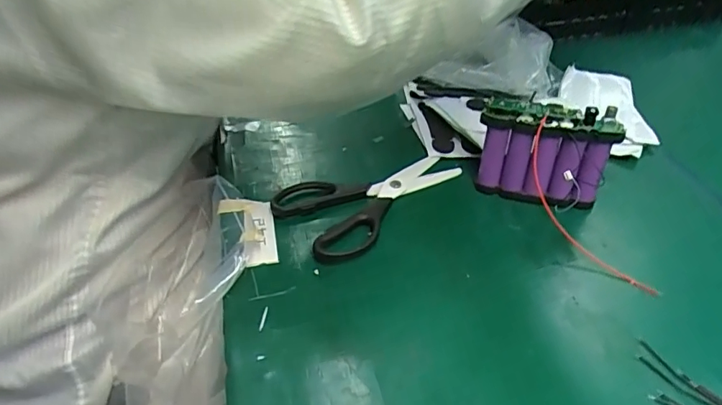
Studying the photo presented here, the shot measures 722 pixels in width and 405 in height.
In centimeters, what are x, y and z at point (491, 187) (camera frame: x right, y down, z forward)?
(12.4, -1.5, 48.7)

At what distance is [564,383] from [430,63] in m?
0.245

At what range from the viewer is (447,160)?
0.531 m

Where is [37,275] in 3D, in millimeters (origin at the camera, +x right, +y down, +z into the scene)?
(-313, 70, 493)

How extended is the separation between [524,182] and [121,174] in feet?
1.273

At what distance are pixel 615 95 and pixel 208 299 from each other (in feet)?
1.670

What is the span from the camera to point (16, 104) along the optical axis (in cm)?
41.9

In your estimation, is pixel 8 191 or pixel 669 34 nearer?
pixel 8 191

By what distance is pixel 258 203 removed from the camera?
1.567ft

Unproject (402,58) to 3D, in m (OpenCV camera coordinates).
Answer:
(0.029, -0.100, 0.355)

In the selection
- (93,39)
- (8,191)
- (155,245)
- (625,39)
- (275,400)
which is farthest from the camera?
(625,39)

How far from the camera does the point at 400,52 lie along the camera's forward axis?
0.350 m

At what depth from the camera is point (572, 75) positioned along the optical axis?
60.9 cm

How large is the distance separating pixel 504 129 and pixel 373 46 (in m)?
0.168

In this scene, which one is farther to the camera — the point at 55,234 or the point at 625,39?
the point at 625,39

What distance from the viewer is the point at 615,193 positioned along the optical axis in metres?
0.478

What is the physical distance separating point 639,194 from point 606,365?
0.680ft

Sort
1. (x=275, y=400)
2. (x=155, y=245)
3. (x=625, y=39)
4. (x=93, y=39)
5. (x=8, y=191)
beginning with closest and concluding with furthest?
(x=275, y=400), (x=93, y=39), (x=8, y=191), (x=155, y=245), (x=625, y=39)

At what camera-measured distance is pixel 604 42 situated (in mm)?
823

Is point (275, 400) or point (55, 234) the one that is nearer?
point (275, 400)

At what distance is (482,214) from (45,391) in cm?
47.4

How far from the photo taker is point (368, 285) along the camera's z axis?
395 millimetres

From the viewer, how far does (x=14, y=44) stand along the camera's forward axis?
15.76 inches
